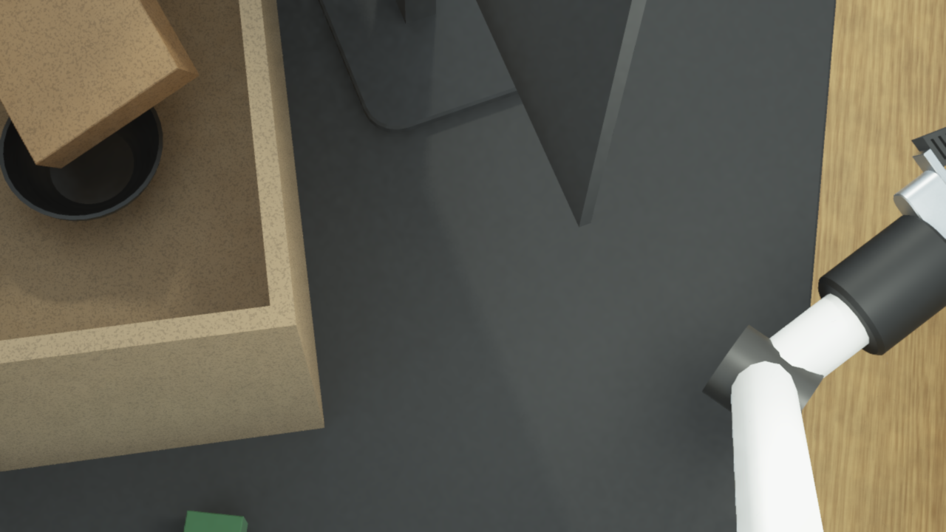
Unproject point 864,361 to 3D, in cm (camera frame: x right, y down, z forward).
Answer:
(54.4, 13.3, 203.8)

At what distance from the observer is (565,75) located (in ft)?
2.736

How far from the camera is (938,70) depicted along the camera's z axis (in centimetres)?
220.8

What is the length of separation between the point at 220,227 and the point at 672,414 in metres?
0.352

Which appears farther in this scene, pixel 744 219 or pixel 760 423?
pixel 744 219

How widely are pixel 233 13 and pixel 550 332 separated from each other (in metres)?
0.352

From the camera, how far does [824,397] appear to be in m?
2.018

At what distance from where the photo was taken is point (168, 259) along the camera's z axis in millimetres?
1057

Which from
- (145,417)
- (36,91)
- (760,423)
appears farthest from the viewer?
(36,91)

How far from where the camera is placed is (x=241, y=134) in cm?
109.5

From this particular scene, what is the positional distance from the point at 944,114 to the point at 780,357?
138.6 cm

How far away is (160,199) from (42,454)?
207mm

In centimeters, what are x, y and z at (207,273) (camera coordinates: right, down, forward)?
(-19.1, 0.6, 105.4)

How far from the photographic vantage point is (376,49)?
3.659 feet

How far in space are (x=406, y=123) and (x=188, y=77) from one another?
0.168m

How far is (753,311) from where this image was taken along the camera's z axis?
3.465 feet

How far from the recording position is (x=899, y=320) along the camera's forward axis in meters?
0.921

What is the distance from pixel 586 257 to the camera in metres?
1.068

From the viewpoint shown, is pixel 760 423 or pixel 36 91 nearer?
pixel 760 423

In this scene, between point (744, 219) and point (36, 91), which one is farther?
point (744, 219)

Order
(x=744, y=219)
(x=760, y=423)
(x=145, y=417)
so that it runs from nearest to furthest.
(x=760, y=423), (x=145, y=417), (x=744, y=219)

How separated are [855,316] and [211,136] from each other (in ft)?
1.592

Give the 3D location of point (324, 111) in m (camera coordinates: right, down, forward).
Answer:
(-0.112, -0.116, 1.106)
